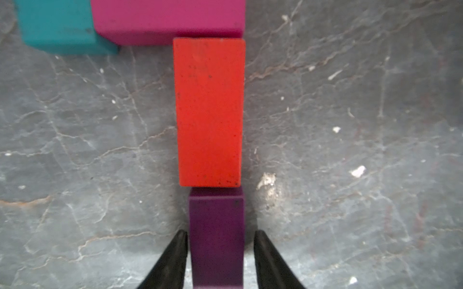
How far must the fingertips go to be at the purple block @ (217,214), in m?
0.028 m
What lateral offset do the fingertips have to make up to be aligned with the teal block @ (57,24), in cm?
left 6.7 cm
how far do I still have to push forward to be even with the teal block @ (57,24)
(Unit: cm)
1.4 cm
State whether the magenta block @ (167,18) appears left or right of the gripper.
left
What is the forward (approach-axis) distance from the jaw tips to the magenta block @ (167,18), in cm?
1.4 cm
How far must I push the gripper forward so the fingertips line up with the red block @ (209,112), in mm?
6 mm
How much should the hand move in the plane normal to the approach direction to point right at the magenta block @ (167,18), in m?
left 0.023 m, up 0.101 m
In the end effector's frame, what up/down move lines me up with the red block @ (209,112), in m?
up 0.068 m
